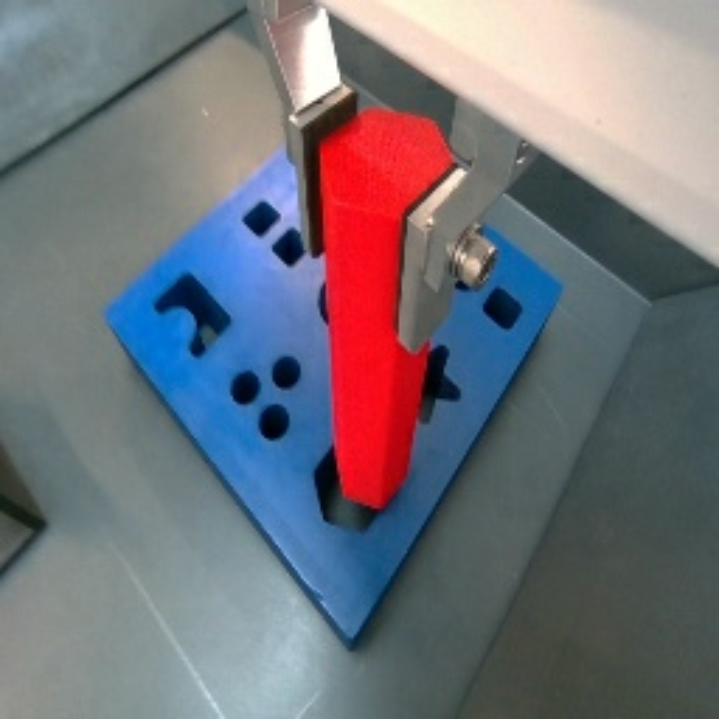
distance camera point (x=523, y=226)
16 inches
Please tell me whether point (x=478, y=37) or point (x=301, y=363) is farther from the camera.
point (x=301, y=363)
For this image, is point (x=324, y=647) less than 5 inches away from the camera? Return a boolean.
false
What's the z-distance of point (x=223, y=256) from the camera?
12 inches
How far does point (x=228, y=220) lie from the point of view of this shot?
13 inches
